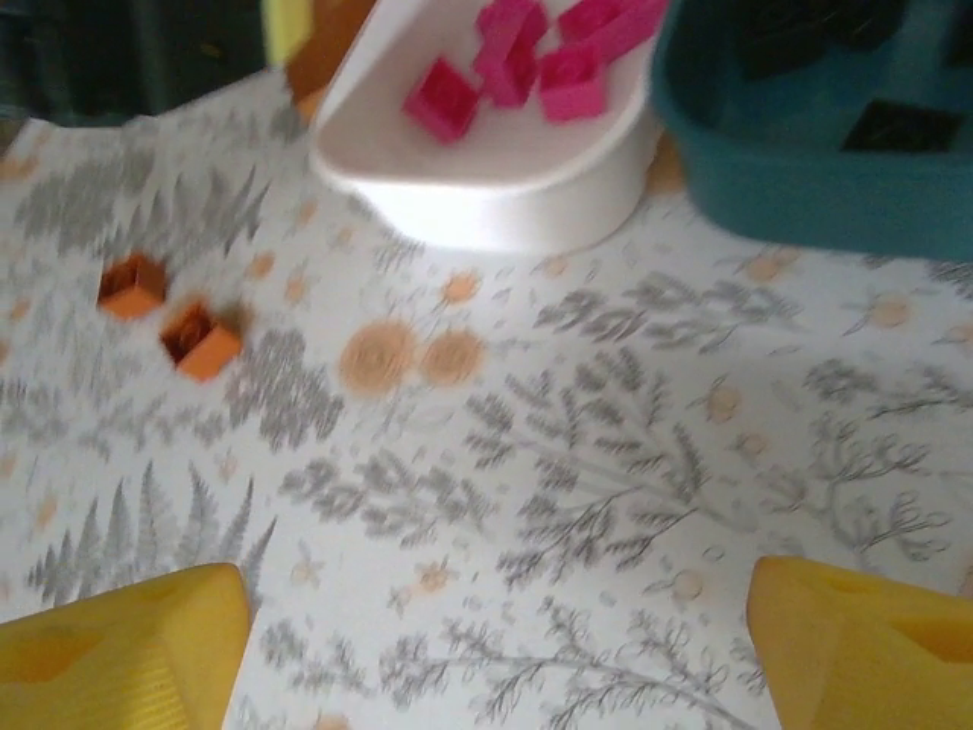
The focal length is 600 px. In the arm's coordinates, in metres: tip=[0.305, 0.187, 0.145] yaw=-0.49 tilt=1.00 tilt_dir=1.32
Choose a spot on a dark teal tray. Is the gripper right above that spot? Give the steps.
Dark teal tray: at (768, 174)
Going straight down, the gripper lands at: (631, 647)
Gap right in the image ≈ 0.073 m
Gap up in the image ≈ 0.132 m
Image right, in the arm's axes = (cos(yaw), sin(yaw)) = (cos(-0.49), sin(-0.49)) = (0.882, -0.471)
Image up, in the arm's axes = (-sin(yaw), cos(yaw)) = (0.471, 0.882)
Move = gap right × image right + gap up × image up = 0.073 × (0.882, -0.471) + 0.132 × (0.471, 0.882) = (0.127, 0.082) m
Target = tip + move = (0.305, 0.187) + (0.127, 0.082) = (0.432, 0.269) m
Length of the move = √(0.127² + 0.082²) = 0.151 m
Lined up (within 0.02 m)? 0.151 ≥ 0.02, so no
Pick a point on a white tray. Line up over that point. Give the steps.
White tray: at (528, 186)
Going straight down, the gripper lands at: (631, 647)
Gap right in the image ≈ -0.007 m
Gap up in the image ≈ 0.151 m
Image right, in the arm's axes = (cos(yaw), sin(yaw)) = (cos(-0.49), sin(-0.49)) = (0.882, -0.471)
Image up, in the arm's axes = (-sin(yaw), cos(yaw)) = (0.471, 0.882)
Move = gap right × image right + gap up × image up = -0.007 × (0.882, -0.471) + 0.151 × (0.471, 0.882) = (0.065, 0.136) m
Target = tip + move = (0.305, 0.187) + (0.065, 0.136) = (0.370, 0.323) m
Length of the move = √(0.065² + 0.136²) = 0.151 m
Already lined up (within 0.02 m)? 0.151 ≥ 0.02, so no
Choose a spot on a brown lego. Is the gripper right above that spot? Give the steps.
Brown lego: at (133, 282)
Going straight down, the gripper lands at: (631, 647)
Gap right in the image ≈ -0.272 m
Gap up in the image ≈ 0.212 m
Image right, in the arm's axes = (cos(yaw), sin(yaw)) = (cos(-0.49), sin(-0.49)) = (0.882, -0.471)
Image up, in the arm's axes = (-sin(yaw), cos(yaw)) = (0.471, 0.882)
Move = gap right × image right + gap up × image up = -0.272 × (0.882, -0.471) + 0.212 × (0.471, 0.882) = (-0.140, 0.315) m
Target = tip + move = (0.305, 0.187) + (-0.140, 0.315) = (0.165, 0.502) m
Length of the move = √((-0.140)² + 0.315²) = 0.345 m
Lined up (within 0.02 m)? 0.345 ≥ 0.02, so no
